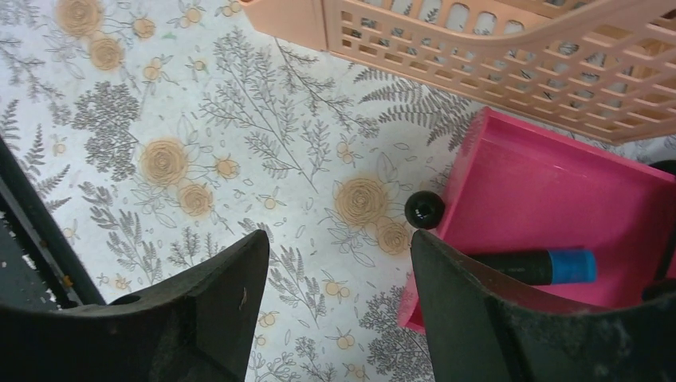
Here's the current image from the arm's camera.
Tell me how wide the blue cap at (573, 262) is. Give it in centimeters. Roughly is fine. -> Edge to edge, the blue cap at (573, 262) spans 3cm.
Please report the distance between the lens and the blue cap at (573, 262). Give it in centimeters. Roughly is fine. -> The z-distance from the camera to the blue cap at (573, 262) is 26cm.
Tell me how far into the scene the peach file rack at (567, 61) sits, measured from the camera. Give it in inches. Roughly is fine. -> Looking through the camera, the peach file rack at (567, 61) is about 7in away.
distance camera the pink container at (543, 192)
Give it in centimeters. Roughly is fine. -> Looking through the camera, the pink container at (543, 192) is about 28cm away.
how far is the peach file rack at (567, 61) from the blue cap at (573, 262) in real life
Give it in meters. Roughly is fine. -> The distance from the blue cap at (573, 262) to the peach file rack at (567, 61) is 0.15m.
